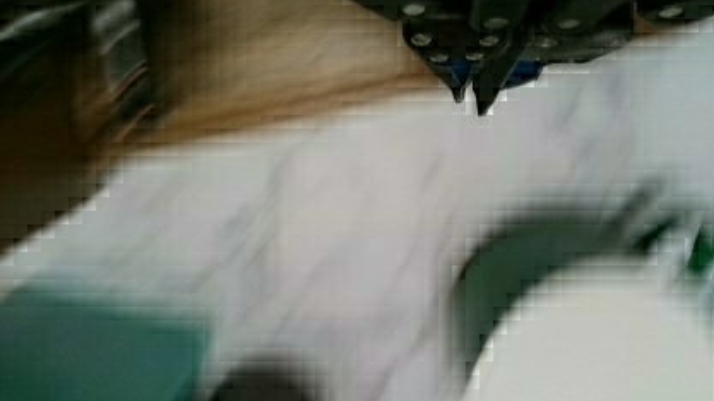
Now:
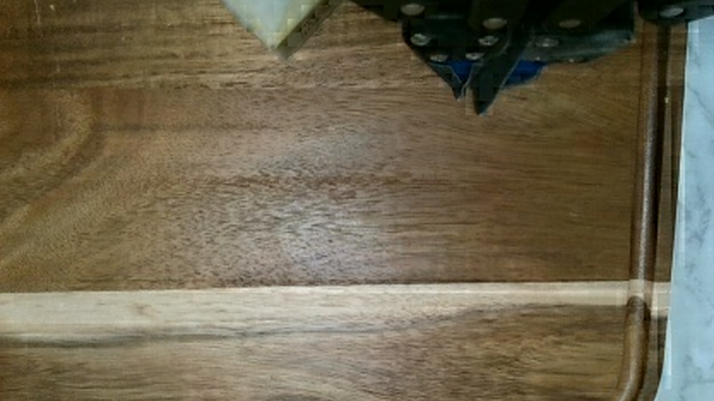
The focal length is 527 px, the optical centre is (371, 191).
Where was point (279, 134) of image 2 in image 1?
out of view
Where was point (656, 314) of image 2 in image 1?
out of view
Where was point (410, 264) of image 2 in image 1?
out of view
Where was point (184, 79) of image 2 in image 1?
out of view
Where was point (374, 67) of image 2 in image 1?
out of view
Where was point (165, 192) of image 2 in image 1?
out of view
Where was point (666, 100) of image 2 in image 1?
out of view
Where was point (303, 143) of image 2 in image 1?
out of view
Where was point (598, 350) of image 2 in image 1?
out of view
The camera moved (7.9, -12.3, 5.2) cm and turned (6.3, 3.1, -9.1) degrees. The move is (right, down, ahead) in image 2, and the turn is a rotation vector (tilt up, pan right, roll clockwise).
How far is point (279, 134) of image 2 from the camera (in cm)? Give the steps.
In image 1: out of view, so can't triangulate
Depth ≈ 19.0 cm
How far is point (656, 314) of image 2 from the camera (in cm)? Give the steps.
In image 1: out of view, so can't triangulate
Depth ≈ 20.8 cm
